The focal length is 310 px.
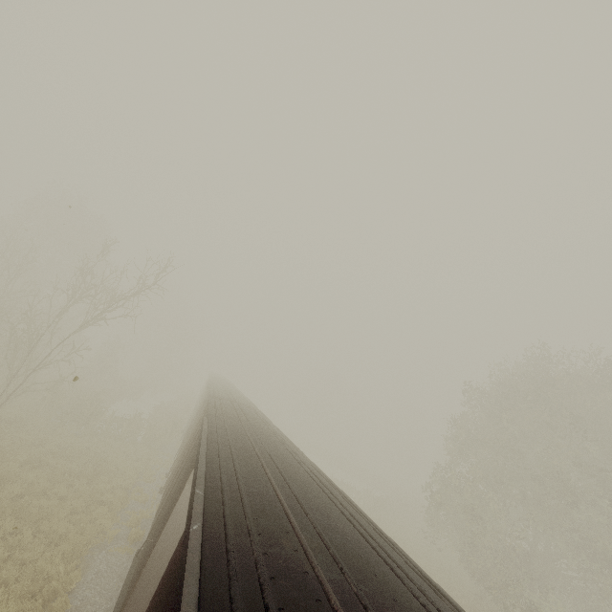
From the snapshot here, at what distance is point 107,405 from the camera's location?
79.1 ft

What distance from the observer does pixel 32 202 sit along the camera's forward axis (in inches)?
1323

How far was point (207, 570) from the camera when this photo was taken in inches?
94.4

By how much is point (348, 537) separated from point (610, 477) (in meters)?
21.6

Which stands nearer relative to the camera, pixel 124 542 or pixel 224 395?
pixel 124 542

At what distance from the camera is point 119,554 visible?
9.59m

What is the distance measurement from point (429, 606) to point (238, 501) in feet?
7.42

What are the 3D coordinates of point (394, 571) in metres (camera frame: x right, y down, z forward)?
(0.97, 2.92, 3.36)

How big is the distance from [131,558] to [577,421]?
75.2ft

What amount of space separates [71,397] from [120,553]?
18.3 meters

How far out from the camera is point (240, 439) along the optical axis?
7137 millimetres

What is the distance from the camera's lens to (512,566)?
19016 millimetres

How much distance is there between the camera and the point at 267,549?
289 cm

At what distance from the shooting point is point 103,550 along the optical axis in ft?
31.1

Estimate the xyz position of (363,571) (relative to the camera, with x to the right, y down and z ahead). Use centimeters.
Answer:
(57, 263, 304)

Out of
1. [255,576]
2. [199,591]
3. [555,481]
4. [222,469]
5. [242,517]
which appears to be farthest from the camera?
[555,481]

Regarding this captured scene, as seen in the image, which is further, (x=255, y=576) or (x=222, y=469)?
(x=222, y=469)

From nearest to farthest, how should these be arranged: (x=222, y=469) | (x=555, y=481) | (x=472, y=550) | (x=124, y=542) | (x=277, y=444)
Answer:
(x=222, y=469), (x=277, y=444), (x=124, y=542), (x=555, y=481), (x=472, y=550)

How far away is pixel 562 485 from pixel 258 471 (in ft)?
69.0

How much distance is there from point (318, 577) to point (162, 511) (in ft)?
24.5

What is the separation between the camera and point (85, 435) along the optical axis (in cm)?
1719
